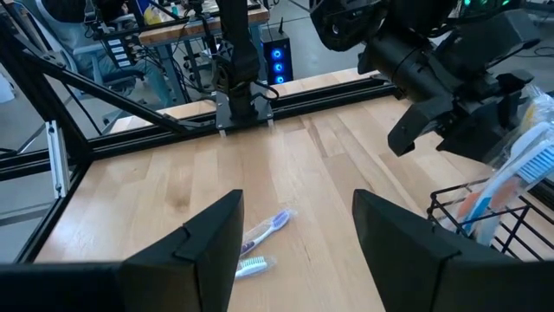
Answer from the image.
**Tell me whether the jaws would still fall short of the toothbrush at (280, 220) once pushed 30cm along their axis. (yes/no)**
No.

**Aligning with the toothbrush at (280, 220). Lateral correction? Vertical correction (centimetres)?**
Left: 0.5cm and down: 17.2cm.

